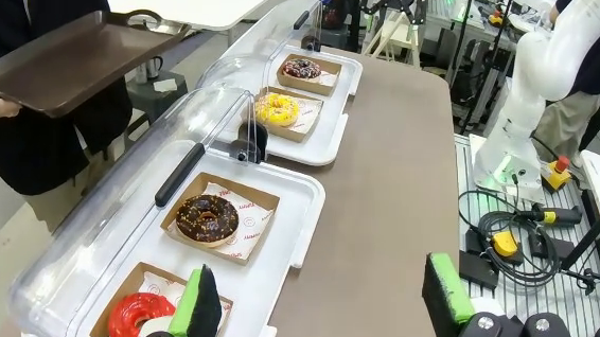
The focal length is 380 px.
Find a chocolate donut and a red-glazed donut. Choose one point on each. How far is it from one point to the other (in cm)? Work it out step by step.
Chocolate donut: at (206, 218), depth ≈ 55.0 cm
Red-glazed donut: at (140, 307), depth ≈ 42.3 cm
Difference across the image ≈ 11.2 cm
Depth difference = 55.0 - 42.3 = 12.7 cm
Distance = sqrt(difference across the image^2 + depth difference^2) = sqrt(11.2^2 + 12.7^2) = 16.9 cm
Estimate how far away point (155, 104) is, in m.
1.742
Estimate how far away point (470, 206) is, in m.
0.876
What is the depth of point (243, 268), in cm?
52.3
